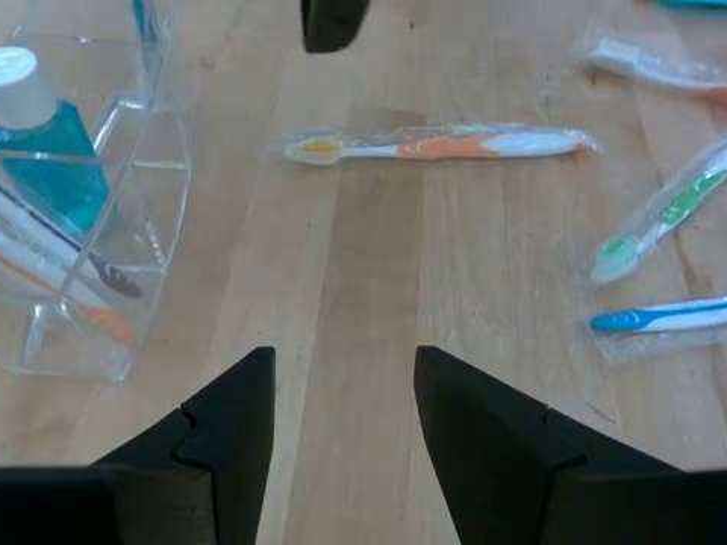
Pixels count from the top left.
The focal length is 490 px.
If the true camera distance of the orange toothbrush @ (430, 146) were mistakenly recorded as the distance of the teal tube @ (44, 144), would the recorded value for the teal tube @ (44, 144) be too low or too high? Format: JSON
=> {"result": "too high"}
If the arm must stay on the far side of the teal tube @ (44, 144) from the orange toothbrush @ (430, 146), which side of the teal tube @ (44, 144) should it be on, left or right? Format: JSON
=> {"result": "left"}
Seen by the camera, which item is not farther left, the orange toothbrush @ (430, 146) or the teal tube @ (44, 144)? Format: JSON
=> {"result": "the orange toothbrush"}
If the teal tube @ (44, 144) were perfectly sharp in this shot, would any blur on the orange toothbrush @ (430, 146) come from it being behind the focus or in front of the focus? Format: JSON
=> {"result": "behind the focus"}
